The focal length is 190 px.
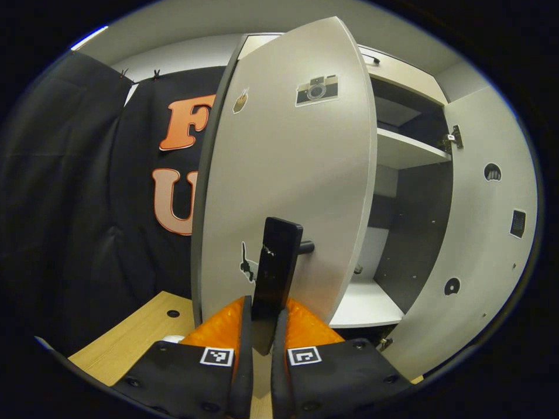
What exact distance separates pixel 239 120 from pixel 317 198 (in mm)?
178

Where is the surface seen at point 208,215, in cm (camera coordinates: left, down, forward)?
(10.8, 1.1, 27.1)

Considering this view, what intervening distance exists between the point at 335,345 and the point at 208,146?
0.32 metres

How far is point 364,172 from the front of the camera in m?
0.10

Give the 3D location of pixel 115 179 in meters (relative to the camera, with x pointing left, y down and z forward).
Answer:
(0.737, -0.163, 0.597)

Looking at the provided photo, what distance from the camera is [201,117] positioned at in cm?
66.1

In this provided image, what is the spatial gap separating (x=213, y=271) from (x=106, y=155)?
2.718 ft

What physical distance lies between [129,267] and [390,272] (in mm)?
1109

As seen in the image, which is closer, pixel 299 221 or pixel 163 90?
pixel 299 221

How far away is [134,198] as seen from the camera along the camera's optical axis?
0.67 meters

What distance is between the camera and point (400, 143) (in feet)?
1.00

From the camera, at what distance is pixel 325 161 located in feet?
0.42

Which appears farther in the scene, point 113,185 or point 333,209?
point 113,185

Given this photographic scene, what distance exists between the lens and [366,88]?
0.317 ft

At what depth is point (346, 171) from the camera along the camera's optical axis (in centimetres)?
11.5

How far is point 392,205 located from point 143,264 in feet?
3.72

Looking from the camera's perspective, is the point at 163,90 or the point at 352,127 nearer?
the point at 352,127

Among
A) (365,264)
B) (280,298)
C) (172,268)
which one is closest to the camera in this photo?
(280,298)

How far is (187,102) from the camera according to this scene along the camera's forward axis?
25.67 inches

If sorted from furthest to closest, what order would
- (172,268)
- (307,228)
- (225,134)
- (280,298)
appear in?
(172,268)
(225,134)
(307,228)
(280,298)

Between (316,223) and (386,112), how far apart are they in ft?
1.80

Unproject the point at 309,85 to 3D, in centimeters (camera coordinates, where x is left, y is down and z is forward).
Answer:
(-3.2, -12.9, 13.4)

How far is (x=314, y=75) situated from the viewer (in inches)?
5.07
